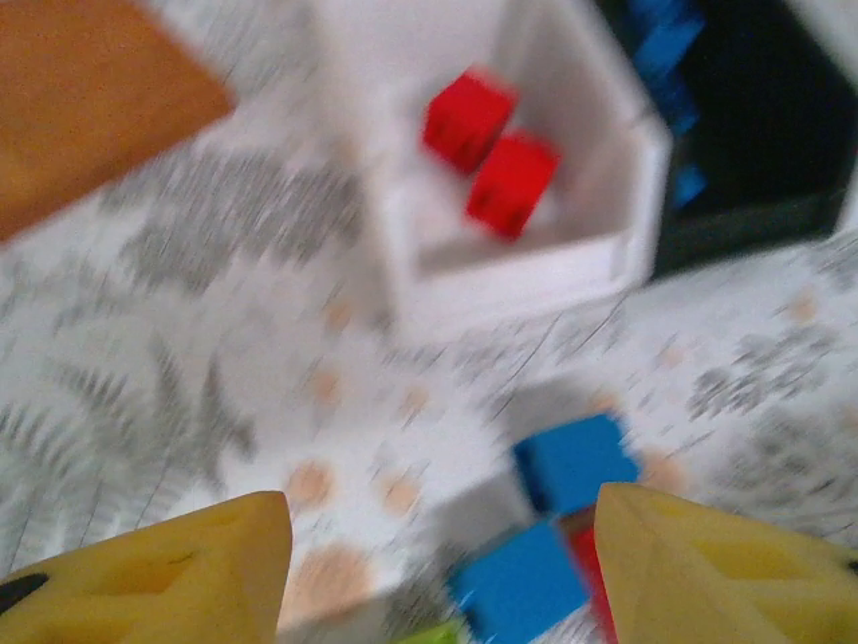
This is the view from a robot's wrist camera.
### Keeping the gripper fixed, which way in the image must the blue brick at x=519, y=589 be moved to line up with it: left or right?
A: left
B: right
A: left

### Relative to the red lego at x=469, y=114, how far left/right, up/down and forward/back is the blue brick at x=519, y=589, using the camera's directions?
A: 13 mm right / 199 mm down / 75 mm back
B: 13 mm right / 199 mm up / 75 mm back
A: 13 mm right / 199 mm down / 75 mm back

